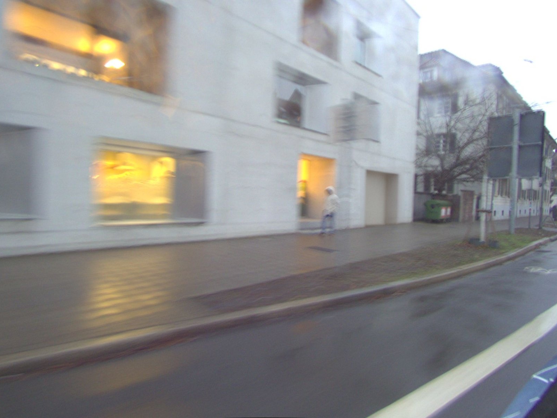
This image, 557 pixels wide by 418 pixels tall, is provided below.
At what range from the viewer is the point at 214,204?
10818mm

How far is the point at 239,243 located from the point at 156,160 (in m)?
7.44

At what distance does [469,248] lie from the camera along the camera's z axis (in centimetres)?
1111

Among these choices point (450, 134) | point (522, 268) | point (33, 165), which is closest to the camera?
point (33, 165)

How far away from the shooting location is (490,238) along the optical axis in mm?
13953

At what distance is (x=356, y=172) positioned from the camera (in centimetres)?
1661

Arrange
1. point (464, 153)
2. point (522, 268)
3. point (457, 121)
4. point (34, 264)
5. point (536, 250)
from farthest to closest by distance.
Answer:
point (457, 121) > point (464, 153) > point (536, 250) > point (522, 268) > point (34, 264)

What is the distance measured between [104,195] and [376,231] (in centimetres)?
1109

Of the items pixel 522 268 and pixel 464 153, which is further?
pixel 464 153

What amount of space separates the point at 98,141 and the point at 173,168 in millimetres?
2402

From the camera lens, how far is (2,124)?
273 inches

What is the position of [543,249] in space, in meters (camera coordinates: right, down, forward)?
(9.34, 1.39, 12.55)

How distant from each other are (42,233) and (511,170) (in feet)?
65.5

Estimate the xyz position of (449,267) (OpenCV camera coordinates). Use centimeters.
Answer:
(391, 129, 809)

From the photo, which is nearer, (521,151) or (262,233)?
(262,233)

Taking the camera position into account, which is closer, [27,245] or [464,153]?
[27,245]

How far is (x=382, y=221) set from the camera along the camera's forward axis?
18703 mm

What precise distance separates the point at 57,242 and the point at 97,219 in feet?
3.80

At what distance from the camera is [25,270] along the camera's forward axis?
280 inches

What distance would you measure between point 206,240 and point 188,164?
2.27 m

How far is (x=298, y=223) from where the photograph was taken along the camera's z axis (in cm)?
1375

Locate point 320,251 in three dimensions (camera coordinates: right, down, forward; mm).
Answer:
(1123, 1113, 9488)

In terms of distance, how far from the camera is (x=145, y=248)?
8894mm
